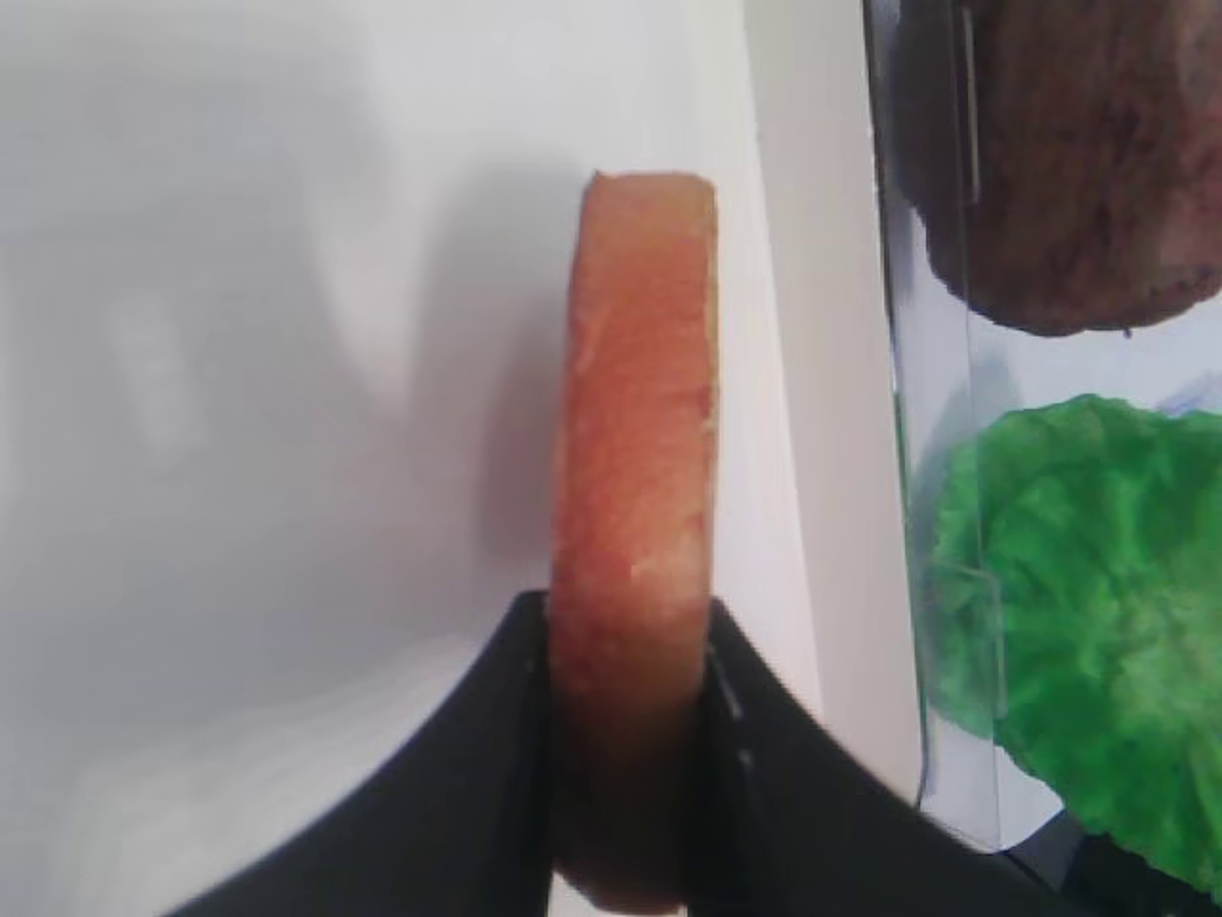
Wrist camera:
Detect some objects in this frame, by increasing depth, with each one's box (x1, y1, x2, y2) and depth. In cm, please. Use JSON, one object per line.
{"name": "green lettuce leaf", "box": [932, 395, 1222, 902], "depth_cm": 23.1}
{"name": "clear plastic container", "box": [867, 0, 1222, 850], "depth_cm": 24.2}

